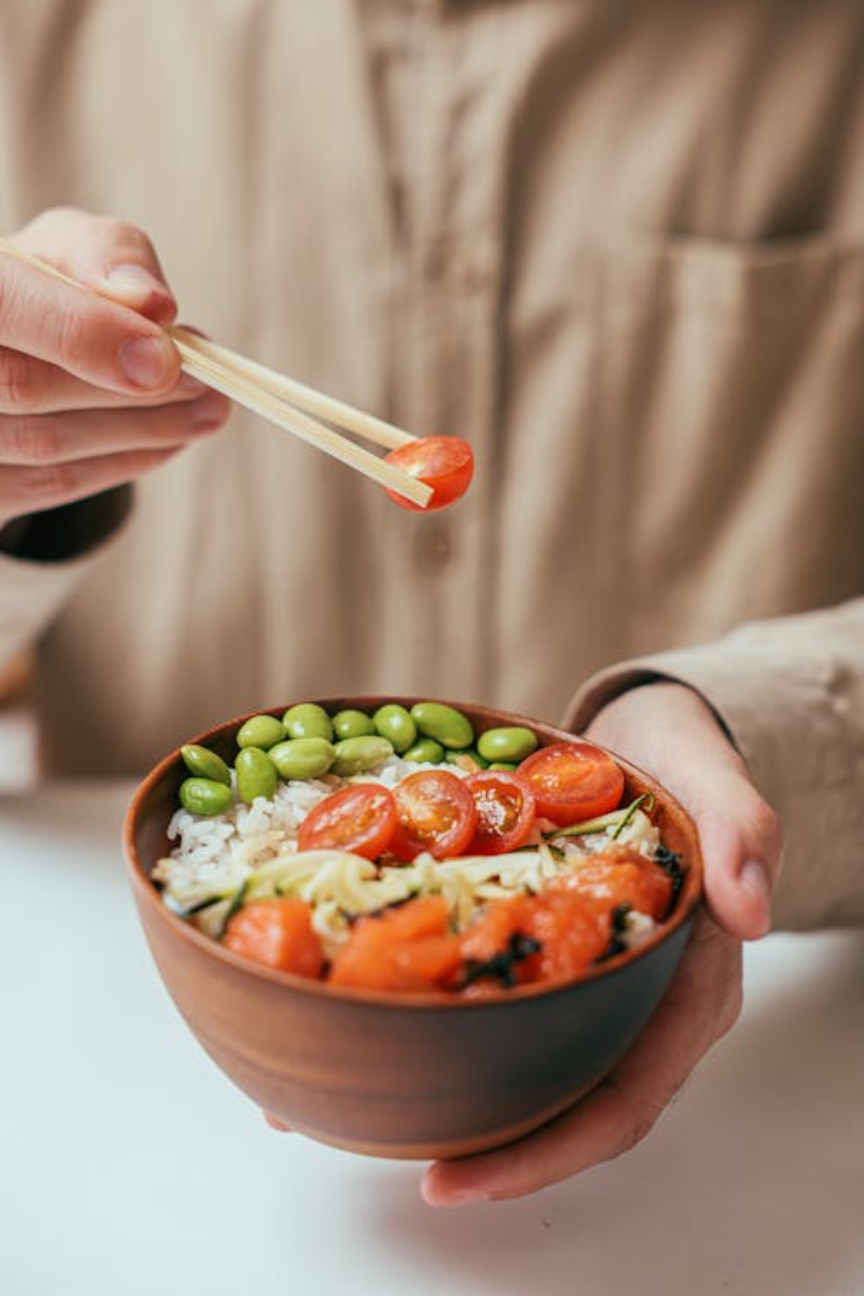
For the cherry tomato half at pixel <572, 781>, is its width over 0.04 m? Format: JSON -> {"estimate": false}
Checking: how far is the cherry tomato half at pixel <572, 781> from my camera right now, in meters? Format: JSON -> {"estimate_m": 0.552}
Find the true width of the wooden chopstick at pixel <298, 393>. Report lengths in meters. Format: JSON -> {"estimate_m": 0.007}
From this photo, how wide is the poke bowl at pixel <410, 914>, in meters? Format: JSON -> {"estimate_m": 0.132}
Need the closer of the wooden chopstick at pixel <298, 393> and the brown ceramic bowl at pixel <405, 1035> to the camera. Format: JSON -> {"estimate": "brown ceramic bowl"}
